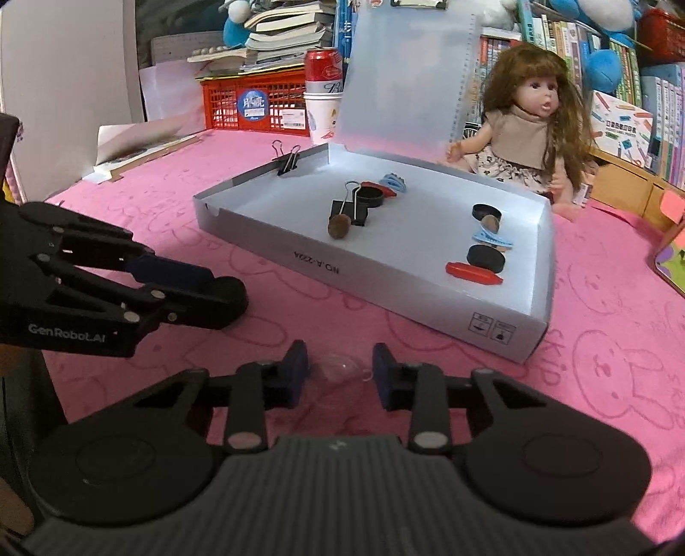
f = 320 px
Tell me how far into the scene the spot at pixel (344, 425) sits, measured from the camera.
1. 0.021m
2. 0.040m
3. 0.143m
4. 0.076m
3
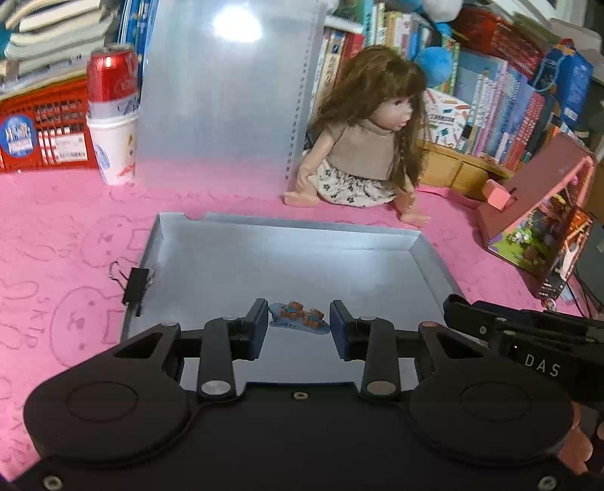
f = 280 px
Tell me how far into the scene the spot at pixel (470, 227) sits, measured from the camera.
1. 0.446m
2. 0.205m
1
